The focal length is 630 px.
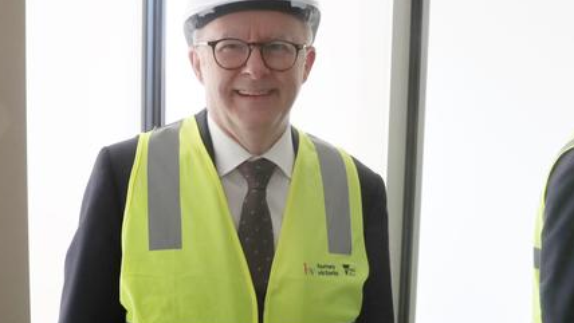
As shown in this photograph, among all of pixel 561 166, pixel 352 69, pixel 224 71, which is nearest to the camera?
pixel 224 71

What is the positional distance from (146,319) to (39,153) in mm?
2363

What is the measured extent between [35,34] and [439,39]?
6.48 ft

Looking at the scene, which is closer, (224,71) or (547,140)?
(224,71)

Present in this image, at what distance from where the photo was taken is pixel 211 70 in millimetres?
1028

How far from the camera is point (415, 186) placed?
73.6 inches

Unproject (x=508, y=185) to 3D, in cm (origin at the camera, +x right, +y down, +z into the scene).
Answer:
(105, 11, 290)

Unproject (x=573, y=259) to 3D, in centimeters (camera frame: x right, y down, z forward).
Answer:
(65, 22, 137)

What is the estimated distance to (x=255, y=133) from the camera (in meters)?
1.05

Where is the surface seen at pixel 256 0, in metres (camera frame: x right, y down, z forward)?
(-0.05, -0.26, 1.01)

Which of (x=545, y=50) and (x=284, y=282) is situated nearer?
(x=284, y=282)

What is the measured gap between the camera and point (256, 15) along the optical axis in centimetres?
101

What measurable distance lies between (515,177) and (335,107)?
1.01 m

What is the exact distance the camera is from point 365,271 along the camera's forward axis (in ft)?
3.61

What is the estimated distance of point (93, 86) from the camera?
10.4ft

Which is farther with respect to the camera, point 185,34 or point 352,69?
point 352,69

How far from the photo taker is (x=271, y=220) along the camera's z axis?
107cm

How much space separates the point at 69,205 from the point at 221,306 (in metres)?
2.40

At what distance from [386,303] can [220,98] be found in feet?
1.56

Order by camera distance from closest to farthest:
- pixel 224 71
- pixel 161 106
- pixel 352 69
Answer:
1. pixel 224 71
2. pixel 352 69
3. pixel 161 106

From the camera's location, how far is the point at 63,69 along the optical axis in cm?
313

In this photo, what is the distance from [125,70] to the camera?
3.20 metres

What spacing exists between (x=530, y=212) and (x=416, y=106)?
4.24 ft
